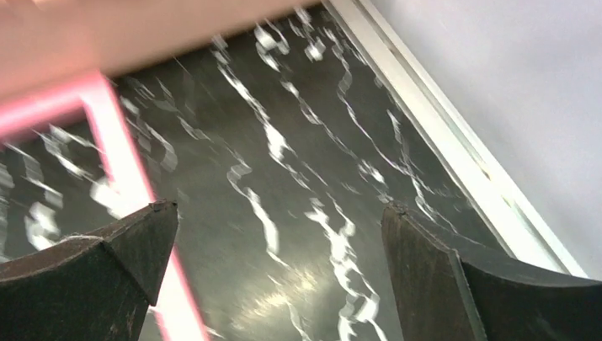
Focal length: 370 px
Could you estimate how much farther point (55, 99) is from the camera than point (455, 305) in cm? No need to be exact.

About 19 centimetres

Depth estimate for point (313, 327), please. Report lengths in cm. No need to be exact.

About 23 centimetres

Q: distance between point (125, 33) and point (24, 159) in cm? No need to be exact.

About 12 centimetres

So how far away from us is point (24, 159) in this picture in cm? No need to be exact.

About 26 centimetres

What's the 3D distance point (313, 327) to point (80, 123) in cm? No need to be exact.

About 23 centimetres

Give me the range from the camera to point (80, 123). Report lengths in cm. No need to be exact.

About 27 centimetres

